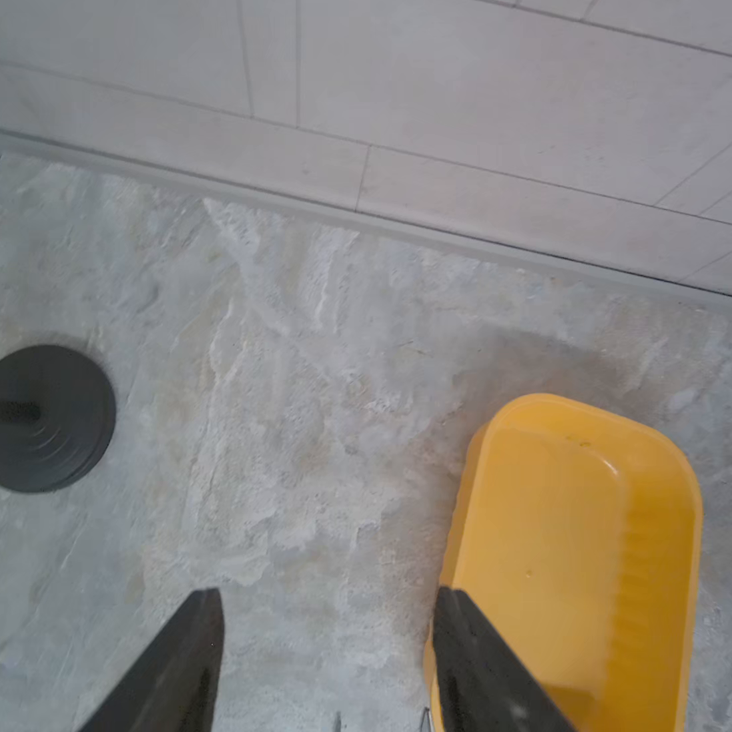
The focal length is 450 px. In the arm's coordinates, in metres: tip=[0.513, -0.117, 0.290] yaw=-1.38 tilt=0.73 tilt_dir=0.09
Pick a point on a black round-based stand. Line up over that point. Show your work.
Black round-based stand: pixel (39, 450)
Where the gripper would land: (305, 506)
Gap right in the image ≈ -0.199 m
Gap up in the image ≈ 0.040 m
Image right, in the arm's axes = (cos(yaw), sin(yaw)) = (cos(-1.38), sin(-1.38)) = (0.190, -0.982)
Image up, in the arm's axes = (-sin(yaw), cos(yaw)) = (0.982, 0.190)
Move = gap right · image right + gap up · image up = -0.199 · (0.190, -0.982) + 0.040 · (0.982, 0.190) = (0.001, 0.203) m
New position = tip + move = (0.513, -0.117) + (0.001, 0.203) = (0.514, 0.086) m
Length of the move = √(0.001² + 0.203²) = 0.203 m
Already lined up (within 0.02 m)? 0.203 ≥ 0.02, so no
